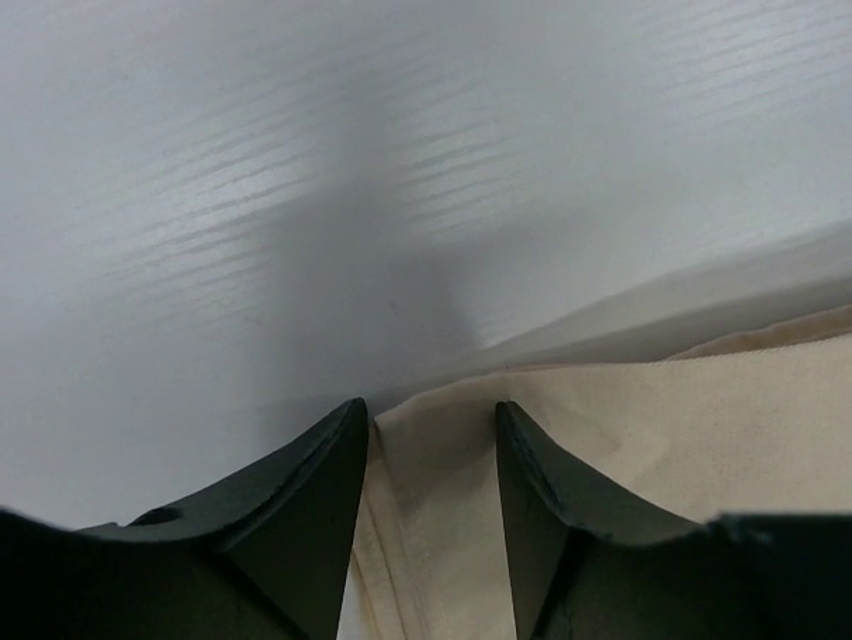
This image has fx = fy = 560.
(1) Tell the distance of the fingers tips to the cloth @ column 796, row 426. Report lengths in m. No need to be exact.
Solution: around 0.11 m
